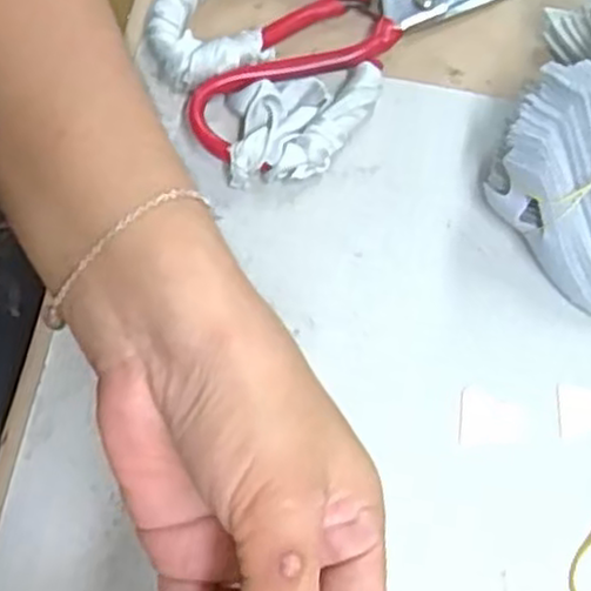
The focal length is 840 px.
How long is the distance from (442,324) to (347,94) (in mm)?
119

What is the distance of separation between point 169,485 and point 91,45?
14.3cm

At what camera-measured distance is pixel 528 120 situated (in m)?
0.355

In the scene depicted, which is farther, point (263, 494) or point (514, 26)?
point (514, 26)

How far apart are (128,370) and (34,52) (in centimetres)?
10.7

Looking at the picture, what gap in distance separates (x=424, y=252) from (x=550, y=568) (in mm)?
149

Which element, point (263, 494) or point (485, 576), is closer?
point (263, 494)

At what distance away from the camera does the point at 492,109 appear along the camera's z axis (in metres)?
0.413

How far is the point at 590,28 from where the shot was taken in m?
0.398

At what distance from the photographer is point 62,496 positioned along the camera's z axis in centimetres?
38.0

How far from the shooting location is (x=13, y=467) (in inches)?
15.07

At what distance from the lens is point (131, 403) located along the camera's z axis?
0.784ft

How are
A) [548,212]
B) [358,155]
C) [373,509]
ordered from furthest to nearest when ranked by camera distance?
[358,155] → [548,212] → [373,509]

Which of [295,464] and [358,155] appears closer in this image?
[295,464]

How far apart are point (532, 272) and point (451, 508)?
0.114 metres

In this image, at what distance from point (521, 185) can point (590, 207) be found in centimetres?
3.8

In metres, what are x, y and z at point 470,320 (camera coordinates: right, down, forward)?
(0.081, 0.011, 0.388)

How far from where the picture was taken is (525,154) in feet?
1.153

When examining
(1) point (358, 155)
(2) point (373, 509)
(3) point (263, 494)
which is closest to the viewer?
(3) point (263, 494)

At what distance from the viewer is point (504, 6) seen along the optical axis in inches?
16.71

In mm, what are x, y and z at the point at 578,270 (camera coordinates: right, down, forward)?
(128, -11, 373)

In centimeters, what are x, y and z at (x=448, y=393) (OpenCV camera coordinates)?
(6.9, 4.4, 38.2)

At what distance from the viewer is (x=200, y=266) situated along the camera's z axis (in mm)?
238
